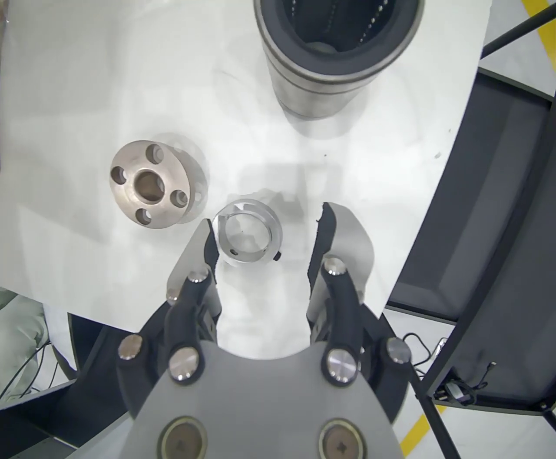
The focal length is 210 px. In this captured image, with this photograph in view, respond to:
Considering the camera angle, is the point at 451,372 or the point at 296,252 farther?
the point at 451,372

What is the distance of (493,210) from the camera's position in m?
0.619

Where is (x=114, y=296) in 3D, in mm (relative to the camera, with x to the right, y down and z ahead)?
(-149, 70, 189)

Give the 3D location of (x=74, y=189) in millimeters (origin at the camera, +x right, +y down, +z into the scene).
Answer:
(-161, -27, 160)

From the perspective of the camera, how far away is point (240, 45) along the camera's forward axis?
11.9cm

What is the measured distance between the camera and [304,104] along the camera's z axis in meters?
0.096

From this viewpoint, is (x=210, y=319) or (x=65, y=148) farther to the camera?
(x=65, y=148)

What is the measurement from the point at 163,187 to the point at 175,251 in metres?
0.054

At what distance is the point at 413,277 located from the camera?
72.0cm

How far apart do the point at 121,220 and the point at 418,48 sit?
236 millimetres

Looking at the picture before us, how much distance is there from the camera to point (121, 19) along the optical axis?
0.392ft

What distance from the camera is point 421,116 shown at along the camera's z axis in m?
0.119

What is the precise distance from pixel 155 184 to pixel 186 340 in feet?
0.370

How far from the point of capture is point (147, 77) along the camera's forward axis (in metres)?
0.129

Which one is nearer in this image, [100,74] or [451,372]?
[100,74]

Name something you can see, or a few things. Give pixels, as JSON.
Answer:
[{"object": "ring", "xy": [249, 237]}]

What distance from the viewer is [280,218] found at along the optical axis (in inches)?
5.86

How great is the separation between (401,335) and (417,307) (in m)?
0.178
